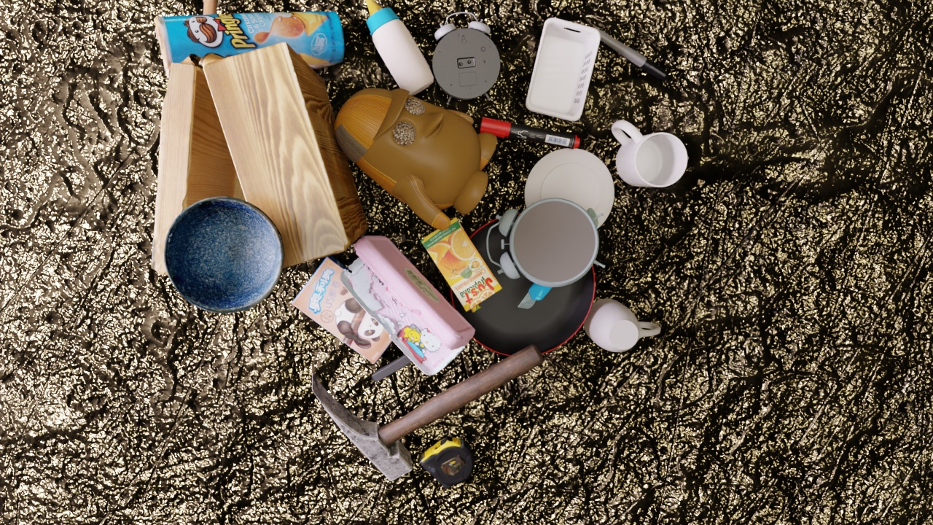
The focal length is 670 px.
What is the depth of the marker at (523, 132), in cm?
97.0
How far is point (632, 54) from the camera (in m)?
0.956
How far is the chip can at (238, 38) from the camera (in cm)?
87.8
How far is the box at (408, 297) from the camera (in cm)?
92.0
